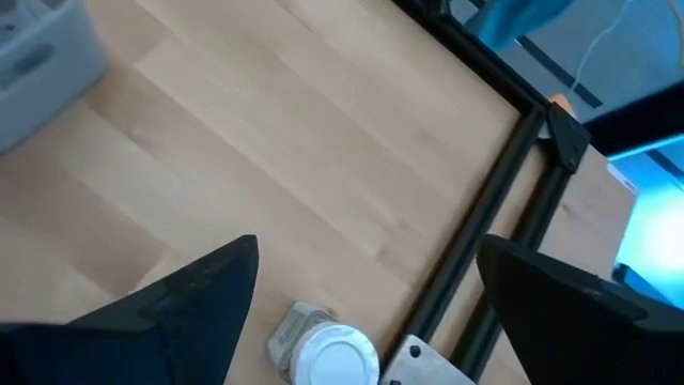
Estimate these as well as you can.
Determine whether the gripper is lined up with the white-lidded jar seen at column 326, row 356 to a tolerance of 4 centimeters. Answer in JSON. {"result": false}
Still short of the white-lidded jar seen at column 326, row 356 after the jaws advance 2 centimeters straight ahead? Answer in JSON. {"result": true}
